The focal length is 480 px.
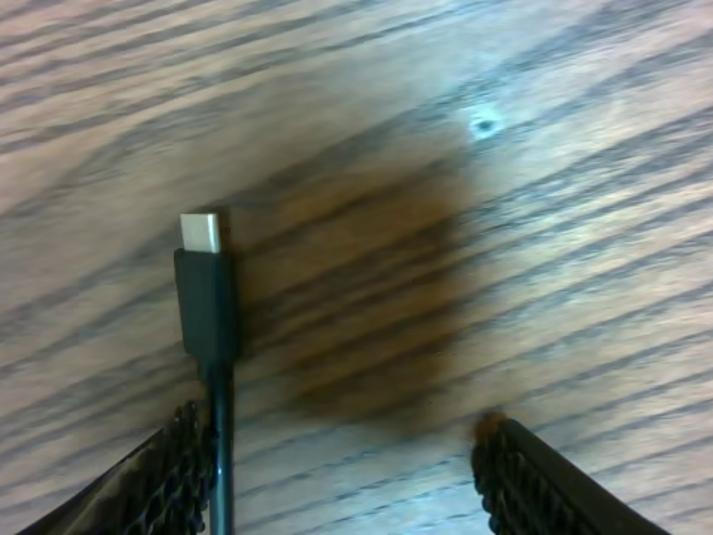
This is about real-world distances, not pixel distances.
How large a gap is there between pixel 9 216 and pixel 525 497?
11.0 centimetres

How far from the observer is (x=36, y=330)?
0.100m

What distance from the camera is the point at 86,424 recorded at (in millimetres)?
103

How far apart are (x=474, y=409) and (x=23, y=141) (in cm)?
10.4

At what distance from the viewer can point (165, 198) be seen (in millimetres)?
94

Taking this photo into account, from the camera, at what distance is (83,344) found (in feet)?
0.327

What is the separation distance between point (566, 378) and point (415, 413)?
31 millimetres

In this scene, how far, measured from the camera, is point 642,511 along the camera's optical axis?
10.0 cm

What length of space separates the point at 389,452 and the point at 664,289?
64 millimetres

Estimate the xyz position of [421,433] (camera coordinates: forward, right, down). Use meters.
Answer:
(0.099, 0.013, 0.034)

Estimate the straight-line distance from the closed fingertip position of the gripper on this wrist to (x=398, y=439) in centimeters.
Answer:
1.0

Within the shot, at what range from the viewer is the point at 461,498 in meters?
0.101

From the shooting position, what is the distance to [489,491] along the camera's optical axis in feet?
0.313

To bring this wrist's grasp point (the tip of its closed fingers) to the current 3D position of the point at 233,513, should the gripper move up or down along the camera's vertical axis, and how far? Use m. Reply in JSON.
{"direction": "down", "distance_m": 0.019}

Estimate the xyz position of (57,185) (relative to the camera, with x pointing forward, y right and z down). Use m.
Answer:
(0.095, -0.059, -0.016)

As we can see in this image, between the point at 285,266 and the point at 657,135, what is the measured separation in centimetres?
7.4

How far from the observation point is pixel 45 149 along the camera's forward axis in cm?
9.4

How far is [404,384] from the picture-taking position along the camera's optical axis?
0.098 m

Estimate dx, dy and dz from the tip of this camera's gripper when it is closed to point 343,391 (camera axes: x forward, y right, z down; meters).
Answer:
(0.004, -0.003, -0.009)

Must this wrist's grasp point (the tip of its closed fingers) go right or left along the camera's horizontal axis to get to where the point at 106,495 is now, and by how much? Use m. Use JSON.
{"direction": "left", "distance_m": 0.033}

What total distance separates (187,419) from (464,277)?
0.192 ft

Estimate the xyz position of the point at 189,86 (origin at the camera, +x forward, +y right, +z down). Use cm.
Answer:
(9.0, -3.1, -3.4)
